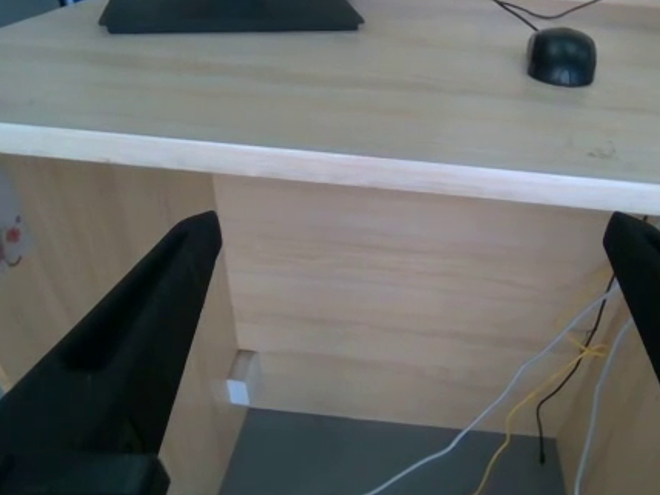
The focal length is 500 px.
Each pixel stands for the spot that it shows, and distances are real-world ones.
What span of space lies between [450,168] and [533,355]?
0.806 m

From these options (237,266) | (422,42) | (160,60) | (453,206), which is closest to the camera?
(160,60)

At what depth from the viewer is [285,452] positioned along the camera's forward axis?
1.061 m

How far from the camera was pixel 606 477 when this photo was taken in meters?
0.807

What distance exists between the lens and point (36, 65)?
32.1 centimetres

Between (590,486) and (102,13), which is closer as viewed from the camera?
(102,13)

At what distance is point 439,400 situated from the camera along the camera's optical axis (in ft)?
3.405

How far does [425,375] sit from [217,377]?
40.1 cm

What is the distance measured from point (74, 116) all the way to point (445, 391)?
918 millimetres

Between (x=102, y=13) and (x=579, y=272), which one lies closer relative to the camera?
(x=102, y=13)

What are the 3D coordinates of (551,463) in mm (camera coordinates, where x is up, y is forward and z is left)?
(-449, 996, -458)

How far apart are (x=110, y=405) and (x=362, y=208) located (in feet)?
2.346

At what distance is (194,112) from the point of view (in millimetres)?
261

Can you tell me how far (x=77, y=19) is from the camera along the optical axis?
16.53 inches

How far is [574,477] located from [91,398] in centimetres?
107.6

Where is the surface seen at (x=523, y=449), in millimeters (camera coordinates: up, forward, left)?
(-427, 1017, -407)

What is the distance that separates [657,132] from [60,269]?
0.472 metres

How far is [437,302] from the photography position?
2.875ft

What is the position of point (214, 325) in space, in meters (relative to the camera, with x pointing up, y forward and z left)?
(-0.135, 0.888, 0.199)

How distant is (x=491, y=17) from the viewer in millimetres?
488

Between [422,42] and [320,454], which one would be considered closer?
[422,42]

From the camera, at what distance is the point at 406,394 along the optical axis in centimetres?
104.3

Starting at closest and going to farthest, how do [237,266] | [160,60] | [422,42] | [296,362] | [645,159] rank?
[645,159]
[160,60]
[422,42]
[237,266]
[296,362]
